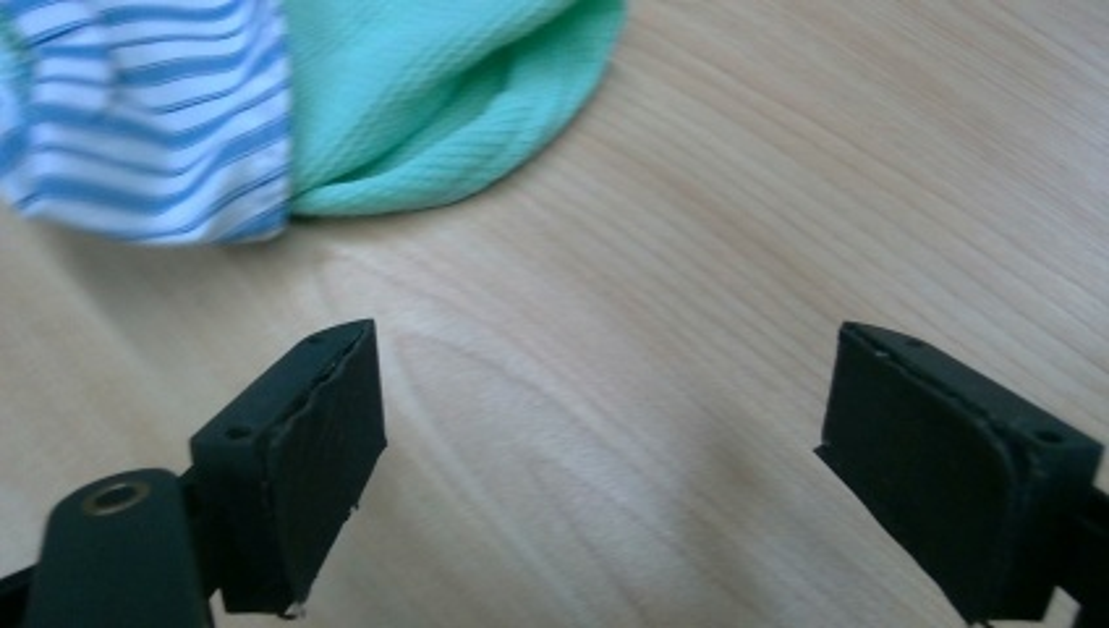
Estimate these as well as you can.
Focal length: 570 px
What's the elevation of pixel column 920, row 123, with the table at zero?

Its height is 0 millimeters.

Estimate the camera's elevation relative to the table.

It's 118 millimeters up.

